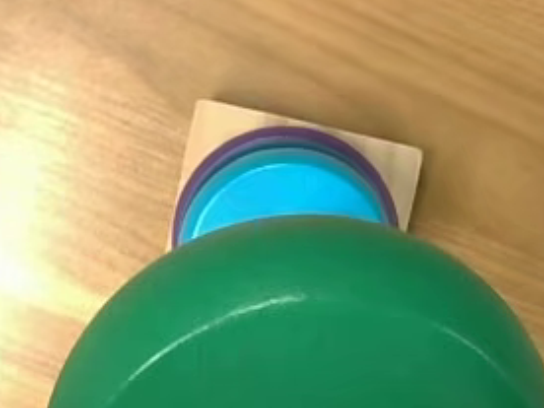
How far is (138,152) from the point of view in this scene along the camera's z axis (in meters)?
0.294

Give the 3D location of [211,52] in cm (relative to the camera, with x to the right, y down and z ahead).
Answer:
(-2.2, -5.7, 29.0)

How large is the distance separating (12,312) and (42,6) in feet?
0.385

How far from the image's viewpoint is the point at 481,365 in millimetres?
74

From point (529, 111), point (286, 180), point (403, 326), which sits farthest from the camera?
point (529, 111)

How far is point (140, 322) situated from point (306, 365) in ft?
0.055

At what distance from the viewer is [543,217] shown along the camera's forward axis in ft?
0.963

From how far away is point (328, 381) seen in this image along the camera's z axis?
0.073 m

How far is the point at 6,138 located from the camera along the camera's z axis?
294 millimetres

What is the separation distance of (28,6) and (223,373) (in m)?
0.251

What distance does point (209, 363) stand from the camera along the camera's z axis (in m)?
0.072

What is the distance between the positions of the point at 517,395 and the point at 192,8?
0.239m

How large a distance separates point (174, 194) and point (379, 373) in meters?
0.228

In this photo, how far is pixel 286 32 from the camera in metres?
0.289

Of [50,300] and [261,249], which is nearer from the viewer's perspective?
[261,249]

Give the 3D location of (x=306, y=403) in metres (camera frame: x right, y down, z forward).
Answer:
(0.003, 0.019, 0.073)

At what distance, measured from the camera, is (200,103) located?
0.274 metres

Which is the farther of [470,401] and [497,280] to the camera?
[497,280]

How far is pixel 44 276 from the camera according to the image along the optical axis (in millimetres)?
299

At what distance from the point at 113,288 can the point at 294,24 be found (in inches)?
4.83

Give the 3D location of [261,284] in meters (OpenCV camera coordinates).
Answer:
(-0.001, 0.008, 0.073)

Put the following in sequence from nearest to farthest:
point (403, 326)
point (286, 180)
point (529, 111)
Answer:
point (403, 326) < point (286, 180) < point (529, 111)

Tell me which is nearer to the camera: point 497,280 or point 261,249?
point 261,249
